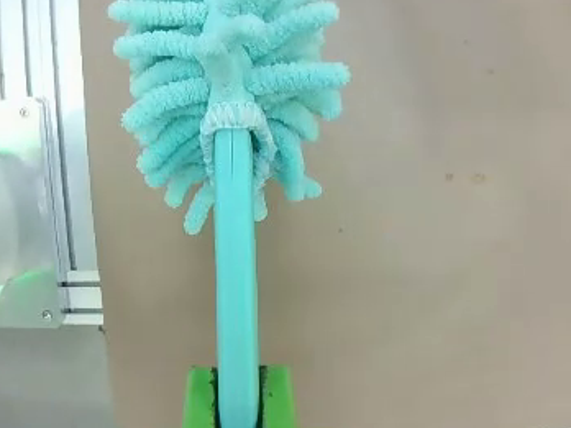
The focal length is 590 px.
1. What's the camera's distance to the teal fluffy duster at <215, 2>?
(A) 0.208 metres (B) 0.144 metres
(B) 0.144 metres
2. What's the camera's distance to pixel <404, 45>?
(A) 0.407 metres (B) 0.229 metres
(A) 0.407 metres
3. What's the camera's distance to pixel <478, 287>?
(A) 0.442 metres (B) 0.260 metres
(A) 0.442 metres
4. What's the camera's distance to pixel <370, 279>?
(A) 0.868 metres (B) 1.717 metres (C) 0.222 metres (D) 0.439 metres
(D) 0.439 metres
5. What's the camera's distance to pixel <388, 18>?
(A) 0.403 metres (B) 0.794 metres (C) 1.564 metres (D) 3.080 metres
(A) 0.403 metres
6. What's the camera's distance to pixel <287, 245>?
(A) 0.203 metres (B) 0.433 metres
(B) 0.433 metres
